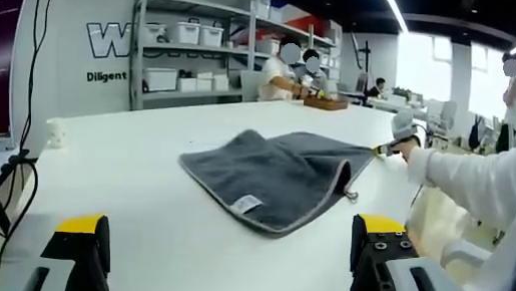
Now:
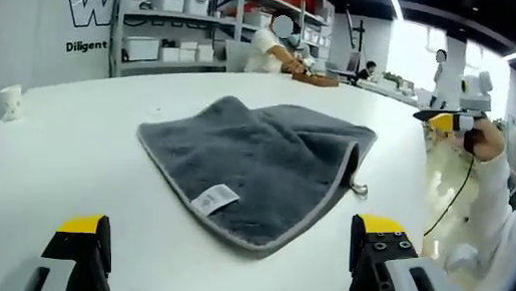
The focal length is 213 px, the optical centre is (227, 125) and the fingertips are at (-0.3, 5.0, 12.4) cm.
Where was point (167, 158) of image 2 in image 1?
[207, 178]
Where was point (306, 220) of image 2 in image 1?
[309, 215]
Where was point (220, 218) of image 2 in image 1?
[251, 215]
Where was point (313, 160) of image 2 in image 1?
[314, 175]
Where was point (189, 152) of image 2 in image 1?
[224, 174]
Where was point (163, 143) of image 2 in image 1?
[202, 168]
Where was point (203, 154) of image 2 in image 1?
[234, 175]
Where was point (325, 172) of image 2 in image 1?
[323, 183]
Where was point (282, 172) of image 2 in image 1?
[292, 185]
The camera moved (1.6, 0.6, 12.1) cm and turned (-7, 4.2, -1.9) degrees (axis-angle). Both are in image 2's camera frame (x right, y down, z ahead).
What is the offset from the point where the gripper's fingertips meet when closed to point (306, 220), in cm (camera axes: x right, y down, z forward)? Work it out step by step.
Match in image 1: (309, 215)
Lens distortion: too large to triangulate
Depth by eye ≈ 20.4 cm
Right of the camera ≈ 8.6 cm
Down from the camera ≈ 10.4 cm
Offset = (right, down, depth) - fingertips = (8.6, 10.4, 20.4) - (-0.3, 5.0, 12.4) = (8.9, 5.4, 8.0) cm
Is that point where the fingertips would close? no
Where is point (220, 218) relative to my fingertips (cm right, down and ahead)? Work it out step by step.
Match in image 1: (251, 215)
Lens distortion: too large to triangulate
Depth by eye ≈ 20.6 cm
Right of the camera ≈ -0.6 cm
Down from the camera ≈ 9.7 cm
Offset = (right, down, depth) - fingertips = (-0.6, 9.7, 20.6) - (-0.3, 5.0, 12.4) = (-0.3, 4.7, 8.2) cm
Is that point where the fingertips would close? no
